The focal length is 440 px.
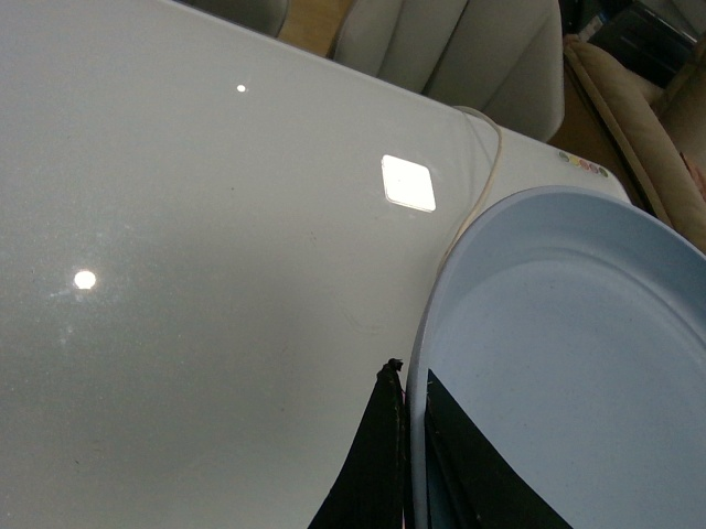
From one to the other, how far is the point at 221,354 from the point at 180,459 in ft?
0.258

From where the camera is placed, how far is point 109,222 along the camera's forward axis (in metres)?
0.355

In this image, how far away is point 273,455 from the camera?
0.322 m

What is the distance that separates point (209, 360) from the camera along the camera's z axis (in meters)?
0.334

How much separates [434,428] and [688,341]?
15.1 centimetres

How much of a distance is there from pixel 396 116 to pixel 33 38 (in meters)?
0.416

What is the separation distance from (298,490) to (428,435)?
0.279 m

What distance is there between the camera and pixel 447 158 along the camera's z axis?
62.3 centimetres

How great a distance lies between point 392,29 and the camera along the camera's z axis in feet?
2.407

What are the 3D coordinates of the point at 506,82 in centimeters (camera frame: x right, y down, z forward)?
(29.5, -36.3, 84.1)

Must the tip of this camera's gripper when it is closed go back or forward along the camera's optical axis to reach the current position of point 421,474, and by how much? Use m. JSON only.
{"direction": "back", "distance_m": 0.022}

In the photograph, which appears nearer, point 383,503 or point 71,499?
point 383,503

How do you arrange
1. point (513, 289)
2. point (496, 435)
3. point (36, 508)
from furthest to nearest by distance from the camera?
point (36, 508), point (513, 289), point (496, 435)

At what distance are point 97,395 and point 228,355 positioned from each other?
0.300 feet

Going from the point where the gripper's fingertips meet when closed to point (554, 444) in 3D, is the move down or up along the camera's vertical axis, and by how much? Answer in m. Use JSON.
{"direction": "down", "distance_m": 0.029}

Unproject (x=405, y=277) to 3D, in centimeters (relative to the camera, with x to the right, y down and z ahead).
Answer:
(5.5, 0.7, 47.3)

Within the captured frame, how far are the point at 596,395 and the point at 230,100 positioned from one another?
0.469 m

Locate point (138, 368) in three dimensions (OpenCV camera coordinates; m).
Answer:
(-0.152, 0.069, 0.309)

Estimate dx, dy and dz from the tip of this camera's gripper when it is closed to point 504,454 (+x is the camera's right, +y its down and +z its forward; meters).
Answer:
(0.032, 0.028, 0.017)

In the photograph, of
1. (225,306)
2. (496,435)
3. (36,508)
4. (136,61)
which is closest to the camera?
(496,435)

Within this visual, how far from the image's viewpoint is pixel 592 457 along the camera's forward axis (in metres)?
0.131

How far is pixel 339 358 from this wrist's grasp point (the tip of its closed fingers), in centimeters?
29.1

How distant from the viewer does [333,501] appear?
0.063 meters

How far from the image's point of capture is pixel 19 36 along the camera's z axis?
0.406 meters

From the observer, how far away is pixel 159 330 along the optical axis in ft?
1.079

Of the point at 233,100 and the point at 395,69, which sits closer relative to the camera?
the point at 233,100

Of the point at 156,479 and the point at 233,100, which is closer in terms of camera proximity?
the point at 156,479
